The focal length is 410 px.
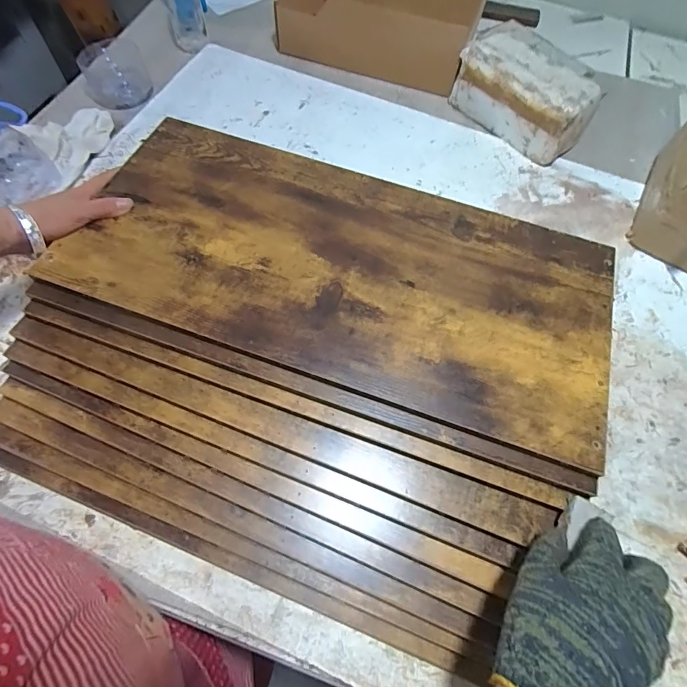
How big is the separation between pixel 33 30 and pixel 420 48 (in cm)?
155.7

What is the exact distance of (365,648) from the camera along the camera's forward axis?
0.40m

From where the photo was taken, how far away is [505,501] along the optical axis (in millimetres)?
383

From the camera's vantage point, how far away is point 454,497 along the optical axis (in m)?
0.38

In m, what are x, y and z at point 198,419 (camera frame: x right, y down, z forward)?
(-0.145, 0.076, 0.411)

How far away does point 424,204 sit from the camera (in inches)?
19.62

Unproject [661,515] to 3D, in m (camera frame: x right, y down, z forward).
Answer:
(0.362, 0.196, 0.468)

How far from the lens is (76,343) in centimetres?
43.4

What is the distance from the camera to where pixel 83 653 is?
243 millimetres

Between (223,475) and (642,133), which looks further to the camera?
(642,133)

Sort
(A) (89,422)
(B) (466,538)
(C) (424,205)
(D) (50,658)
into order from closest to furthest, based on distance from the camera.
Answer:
(D) (50,658) → (B) (466,538) → (A) (89,422) → (C) (424,205)

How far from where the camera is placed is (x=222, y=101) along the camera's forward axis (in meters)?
0.75

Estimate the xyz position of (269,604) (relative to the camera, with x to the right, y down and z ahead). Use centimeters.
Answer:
(-7.4, 25.8, 40.8)

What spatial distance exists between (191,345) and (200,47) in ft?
2.48

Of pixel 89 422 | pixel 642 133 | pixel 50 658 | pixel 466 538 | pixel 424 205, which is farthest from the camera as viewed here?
pixel 642 133

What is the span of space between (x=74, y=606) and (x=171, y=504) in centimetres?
15.1

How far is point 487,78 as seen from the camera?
0.70 m

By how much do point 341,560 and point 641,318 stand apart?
0.53m

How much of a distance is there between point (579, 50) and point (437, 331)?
1033 mm

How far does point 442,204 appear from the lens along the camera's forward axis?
50.1 centimetres

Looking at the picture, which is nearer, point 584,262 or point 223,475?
point 223,475

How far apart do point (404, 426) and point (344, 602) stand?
0.588 feet

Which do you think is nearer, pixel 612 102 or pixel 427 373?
pixel 427 373
